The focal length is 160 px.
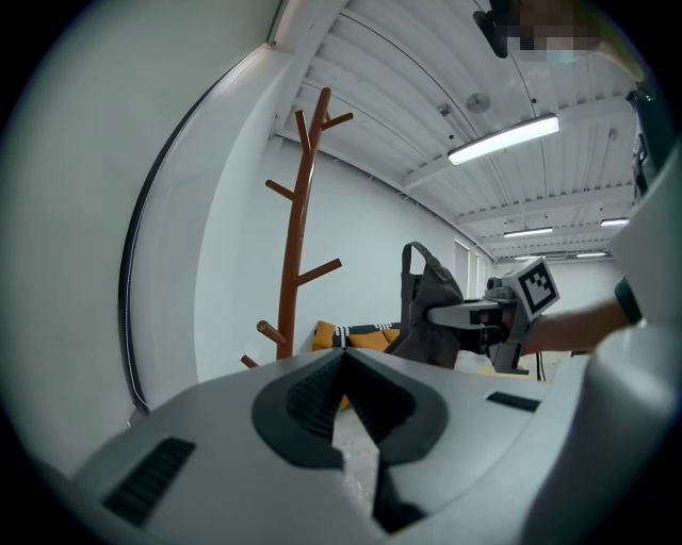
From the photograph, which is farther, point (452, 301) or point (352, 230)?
point (352, 230)

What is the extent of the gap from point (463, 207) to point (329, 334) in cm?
324.6

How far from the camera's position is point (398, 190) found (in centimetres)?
225.0

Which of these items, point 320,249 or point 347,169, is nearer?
point 320,249

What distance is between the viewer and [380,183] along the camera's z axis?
2.092m

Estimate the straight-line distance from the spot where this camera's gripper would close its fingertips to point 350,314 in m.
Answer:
1.752

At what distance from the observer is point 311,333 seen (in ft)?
5.216

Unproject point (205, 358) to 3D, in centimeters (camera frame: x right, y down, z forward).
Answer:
(-52.1, 32.9, 45.6)

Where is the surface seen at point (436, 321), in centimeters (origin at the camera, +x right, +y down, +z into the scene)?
(13.8, 7.3, 21.0)

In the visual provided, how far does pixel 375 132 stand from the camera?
1423 millimetres

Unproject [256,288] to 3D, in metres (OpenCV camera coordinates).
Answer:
(-0.779, 0.155, 1.353)

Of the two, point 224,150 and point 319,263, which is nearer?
point 224,150

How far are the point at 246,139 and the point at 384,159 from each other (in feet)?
5.991

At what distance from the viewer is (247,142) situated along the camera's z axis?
598mm

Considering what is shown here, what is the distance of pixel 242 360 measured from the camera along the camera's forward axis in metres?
0.273

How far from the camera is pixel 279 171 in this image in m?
1.437

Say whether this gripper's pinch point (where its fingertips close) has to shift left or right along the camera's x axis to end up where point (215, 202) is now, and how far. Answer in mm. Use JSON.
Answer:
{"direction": "left", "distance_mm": 438}

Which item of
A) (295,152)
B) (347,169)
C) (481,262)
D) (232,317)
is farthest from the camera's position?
(481,262)

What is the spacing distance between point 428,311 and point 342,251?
1584 millimetres

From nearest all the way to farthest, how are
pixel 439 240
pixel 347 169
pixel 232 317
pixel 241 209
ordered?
pixel 241 209 → pixel 232 317 → pixel 347 169 → pixel 439 240

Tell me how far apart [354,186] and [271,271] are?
1419 mm

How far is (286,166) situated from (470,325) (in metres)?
1.912

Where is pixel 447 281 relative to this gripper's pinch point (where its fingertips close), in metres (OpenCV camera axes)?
(0.153, -0.039, 0.111)

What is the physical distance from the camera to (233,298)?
1.257m

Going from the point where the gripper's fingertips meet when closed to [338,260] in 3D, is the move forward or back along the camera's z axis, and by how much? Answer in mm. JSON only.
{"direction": "forward", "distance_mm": 181}

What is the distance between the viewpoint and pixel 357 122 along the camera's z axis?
1.323m

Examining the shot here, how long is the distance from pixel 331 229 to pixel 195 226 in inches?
55.52
